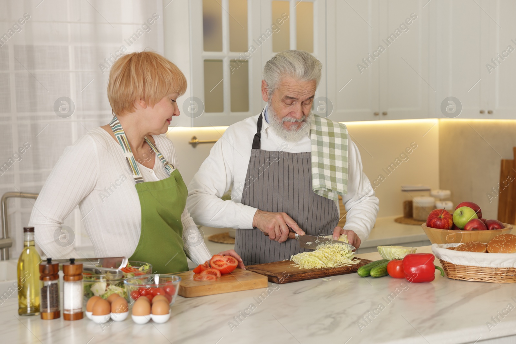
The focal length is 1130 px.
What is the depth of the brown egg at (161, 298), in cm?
320.8
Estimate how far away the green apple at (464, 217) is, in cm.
381.6
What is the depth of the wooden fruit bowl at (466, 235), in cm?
373.1
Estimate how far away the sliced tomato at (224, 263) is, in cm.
359.2
